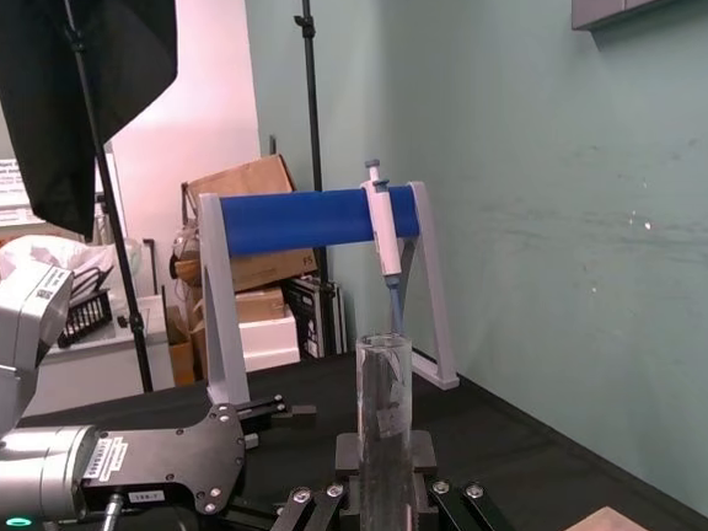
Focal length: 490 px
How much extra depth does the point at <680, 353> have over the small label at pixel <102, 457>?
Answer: 38.1 centimetres
